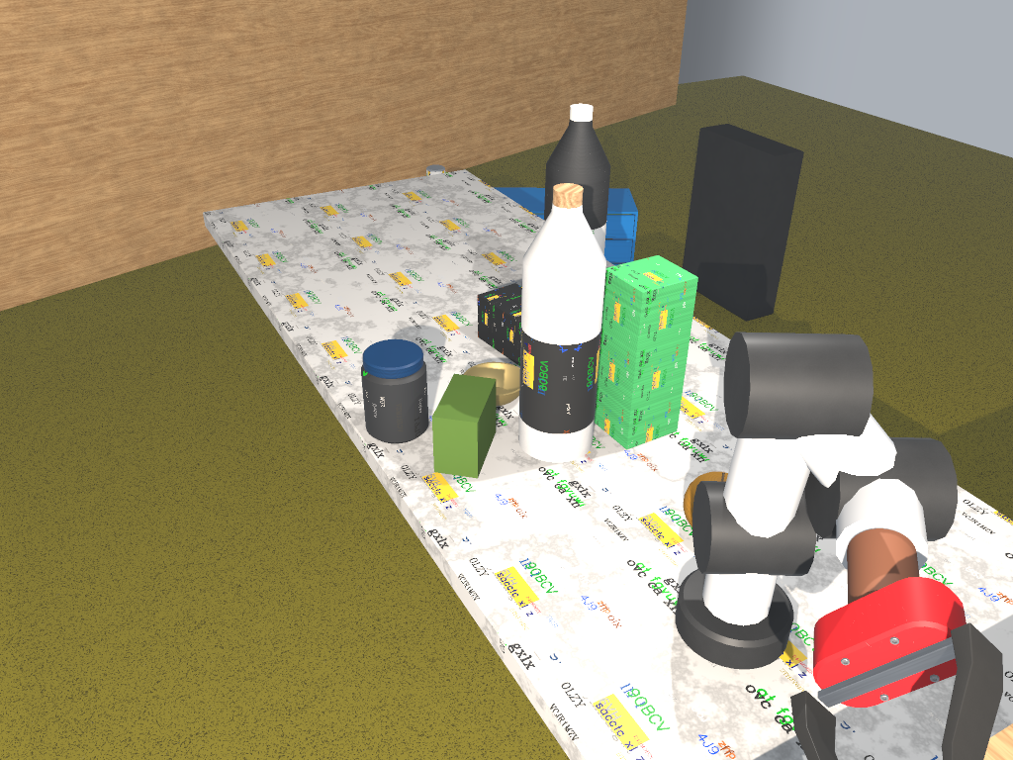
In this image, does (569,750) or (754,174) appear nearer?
(569,750)

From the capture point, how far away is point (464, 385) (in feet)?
3.308

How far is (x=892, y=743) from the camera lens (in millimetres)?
701

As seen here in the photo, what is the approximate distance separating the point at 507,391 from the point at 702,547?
44.8cm

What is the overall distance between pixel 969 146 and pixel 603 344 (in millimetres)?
5262

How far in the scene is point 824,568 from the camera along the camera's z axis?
2.850 feet

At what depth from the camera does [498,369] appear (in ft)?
3.754

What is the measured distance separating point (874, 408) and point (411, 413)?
2.252 meters

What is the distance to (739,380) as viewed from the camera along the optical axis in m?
0.624

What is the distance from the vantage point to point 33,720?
5.945 ft

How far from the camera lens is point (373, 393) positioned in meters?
1.001

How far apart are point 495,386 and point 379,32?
11.646 feet

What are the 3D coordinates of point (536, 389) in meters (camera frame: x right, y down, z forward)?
(0.033, 0.010, 0.968)

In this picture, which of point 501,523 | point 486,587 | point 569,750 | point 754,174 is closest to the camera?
point 569,750

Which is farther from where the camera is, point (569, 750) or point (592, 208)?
point (592, 208)

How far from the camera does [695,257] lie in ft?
11.545

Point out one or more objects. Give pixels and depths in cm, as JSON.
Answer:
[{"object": "jar", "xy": [395, 391], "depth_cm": 99.3}, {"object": "bottle", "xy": [561, 332], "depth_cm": 92.2}]

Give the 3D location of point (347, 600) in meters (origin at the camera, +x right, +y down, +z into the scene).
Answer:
(-0.381, 0.528, 2.109)
